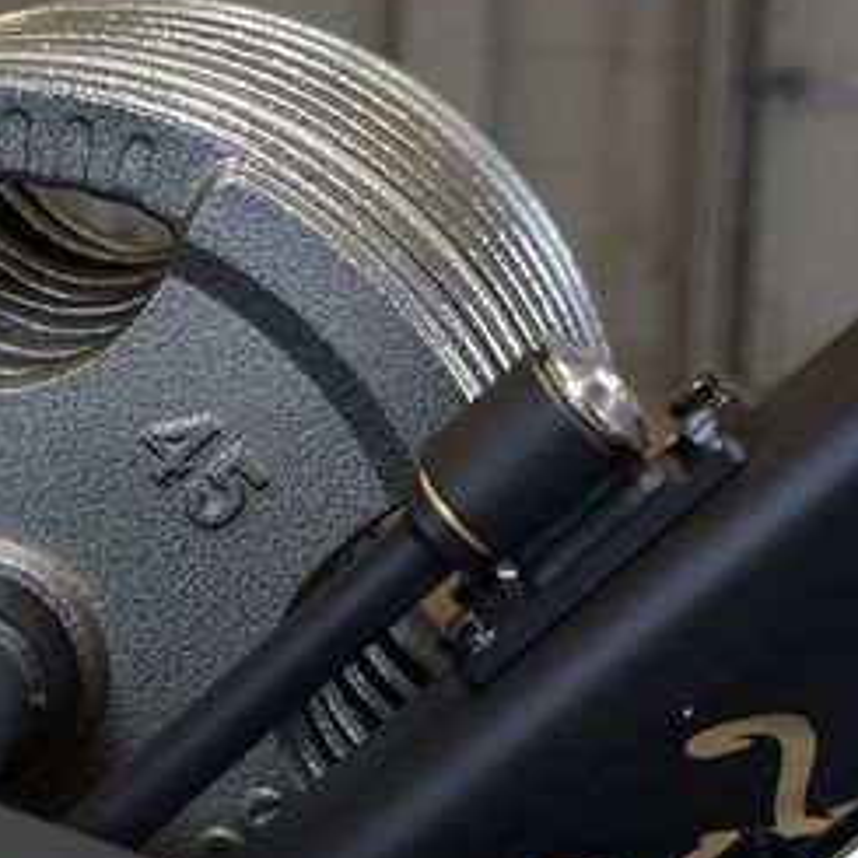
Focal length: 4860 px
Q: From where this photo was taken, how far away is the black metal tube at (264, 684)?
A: 5.7 ft
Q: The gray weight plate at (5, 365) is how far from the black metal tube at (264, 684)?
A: 1.1 ft
